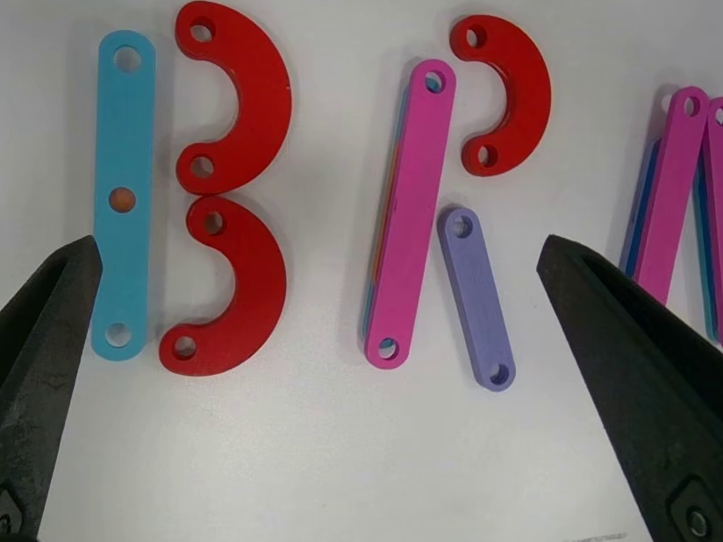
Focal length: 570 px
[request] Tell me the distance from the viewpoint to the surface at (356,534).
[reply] Approx. 10.2 inches
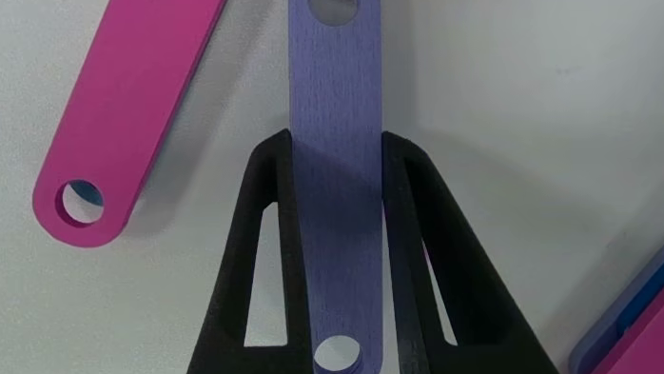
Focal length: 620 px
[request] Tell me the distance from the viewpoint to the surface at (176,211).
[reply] Approx. 5.2 inches
